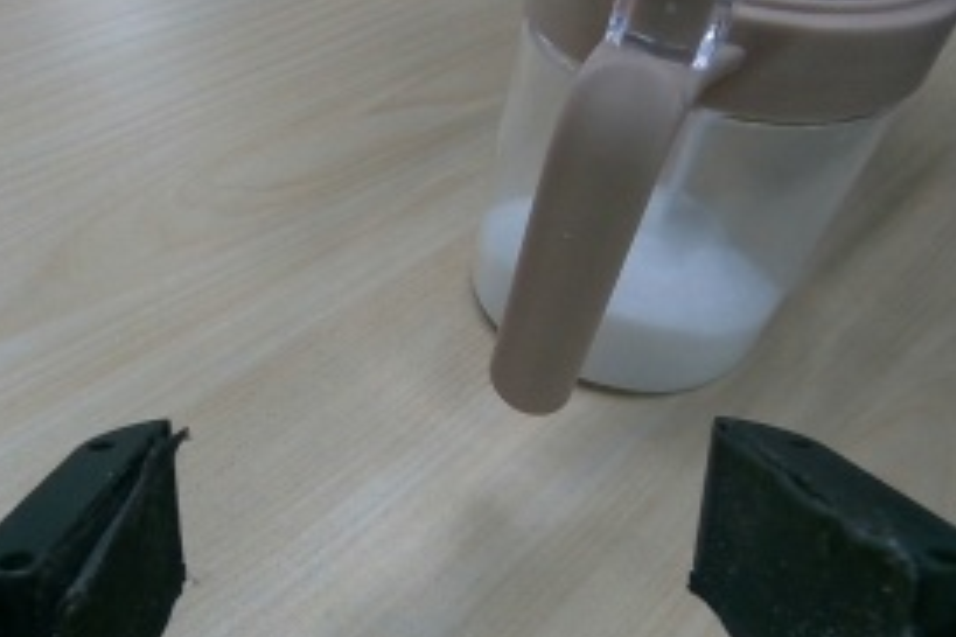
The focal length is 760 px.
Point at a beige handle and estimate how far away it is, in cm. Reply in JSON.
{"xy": [632, 96], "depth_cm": 11.4}
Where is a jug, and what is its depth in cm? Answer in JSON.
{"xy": [719, 106], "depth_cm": 12.9}
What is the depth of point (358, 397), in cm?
18.6
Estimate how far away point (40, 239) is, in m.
0.216
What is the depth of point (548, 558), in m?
0.161
